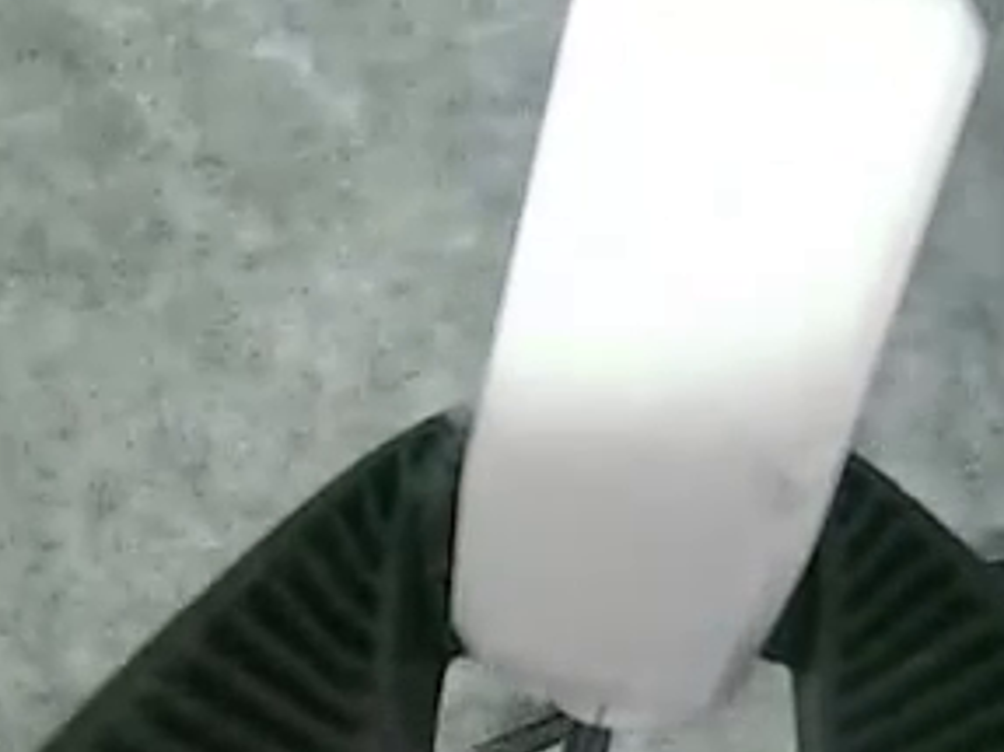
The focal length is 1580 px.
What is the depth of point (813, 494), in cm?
10.4
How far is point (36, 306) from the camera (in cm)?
16.9
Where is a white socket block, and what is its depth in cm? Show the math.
Location: (767, 75)
Edges: (517, 249), (883, 340)
Size in pixels = sqrt((883 - 517)^2 + (340 - 249)^2) = 377 px
True size ≈ 2.4 cm
Depth = focal length * true size / size in pixels = 1580 * 2.4 / 377 = 10.1 cm
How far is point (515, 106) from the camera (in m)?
0.162
